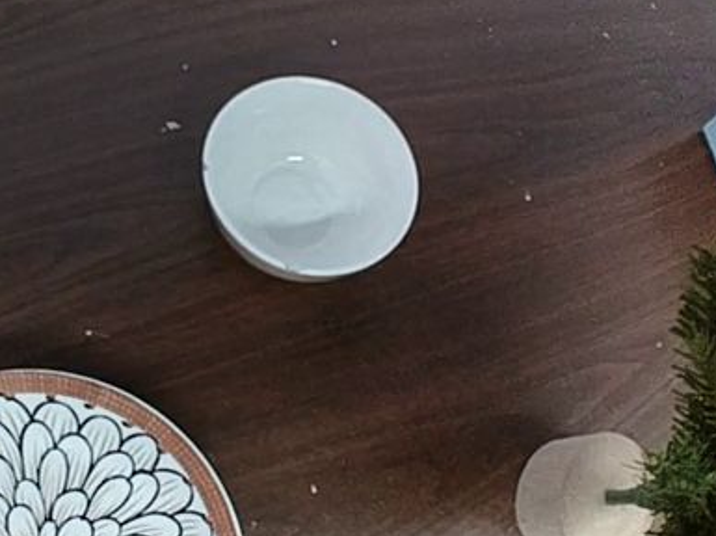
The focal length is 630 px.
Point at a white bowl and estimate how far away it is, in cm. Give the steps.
Location: (311, 181)
Endpoints: (203, 178), (417, 178)
Apparent span = 417 − 203 = 214 px
Physical span ≈ 11.6 cm
Distance = focal length × physical span / apparent span = 630 × 11.6 / 214 = 34.1 cm
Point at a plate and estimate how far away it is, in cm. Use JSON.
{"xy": [51, 464], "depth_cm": 30.4}
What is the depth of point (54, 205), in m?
0.360
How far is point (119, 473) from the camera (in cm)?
30.7
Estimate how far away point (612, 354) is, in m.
0.392
